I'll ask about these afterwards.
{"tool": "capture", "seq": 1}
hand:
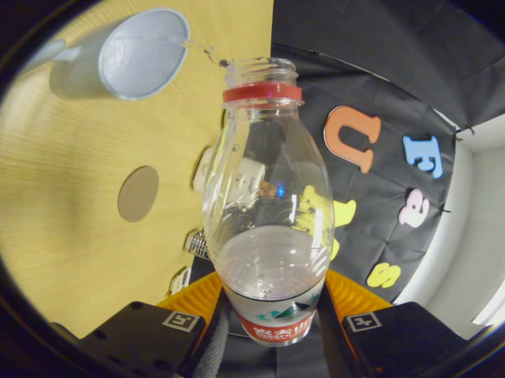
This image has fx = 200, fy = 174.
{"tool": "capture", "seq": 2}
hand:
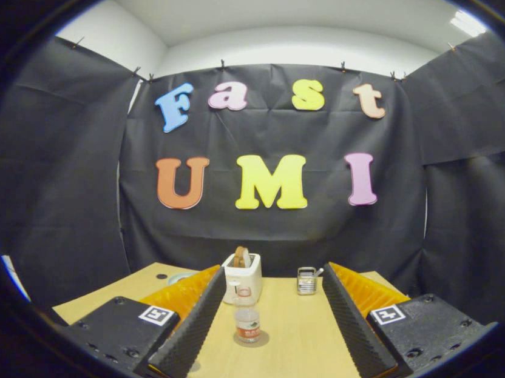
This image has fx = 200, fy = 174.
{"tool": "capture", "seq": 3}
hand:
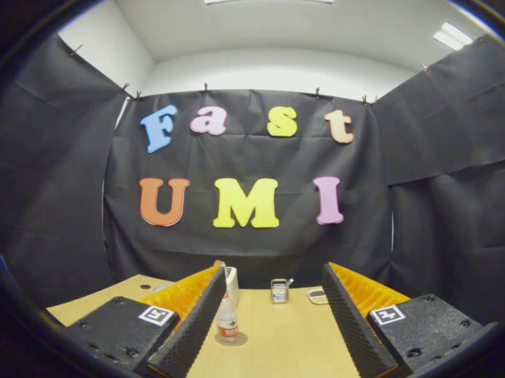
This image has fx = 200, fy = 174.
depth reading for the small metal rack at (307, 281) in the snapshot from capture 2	62.1 centimetres.
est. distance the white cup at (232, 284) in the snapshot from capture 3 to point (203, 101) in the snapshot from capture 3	137.1 centimetres.
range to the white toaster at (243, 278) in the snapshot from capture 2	55.9 centimetres.
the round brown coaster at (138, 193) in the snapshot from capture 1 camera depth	31.8 centimetres.
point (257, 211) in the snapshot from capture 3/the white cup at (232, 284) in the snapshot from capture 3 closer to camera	The white cup at (232, 284) in the snapshot from capture 3.
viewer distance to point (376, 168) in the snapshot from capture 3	105.4 centimetres.
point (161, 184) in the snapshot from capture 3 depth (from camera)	112.6 centimetres.
